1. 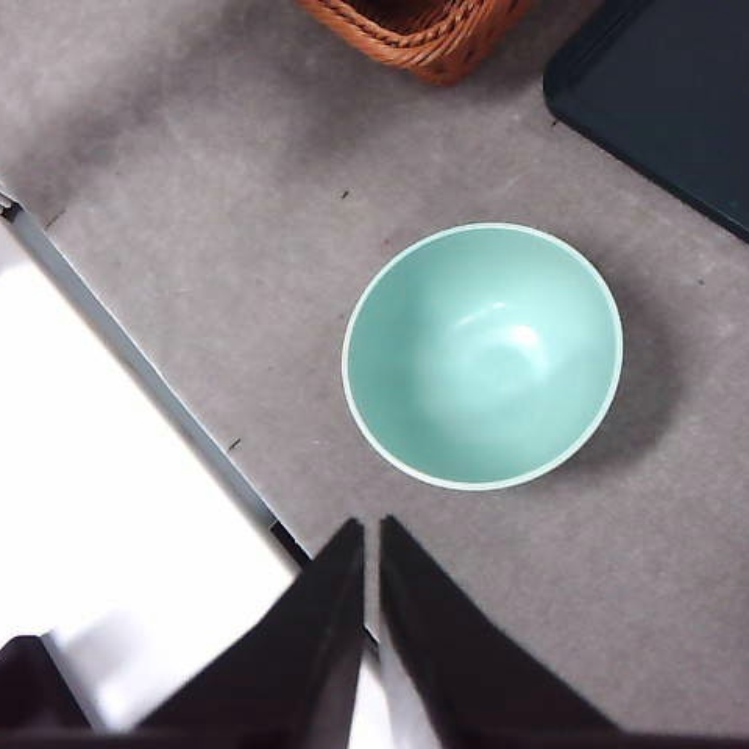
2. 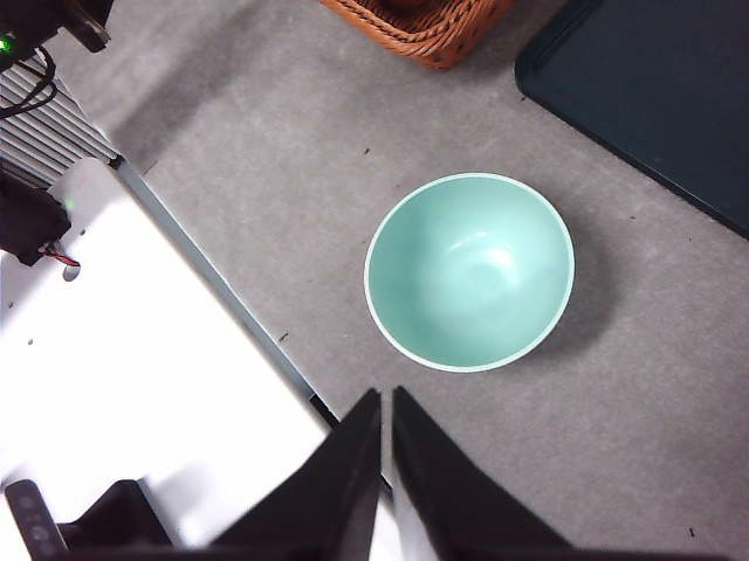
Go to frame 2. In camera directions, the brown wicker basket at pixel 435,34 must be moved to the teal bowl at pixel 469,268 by 24 millimeters right, 155 millimeters down and 6 millimeters forward.
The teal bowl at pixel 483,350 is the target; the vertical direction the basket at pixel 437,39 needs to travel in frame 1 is down.
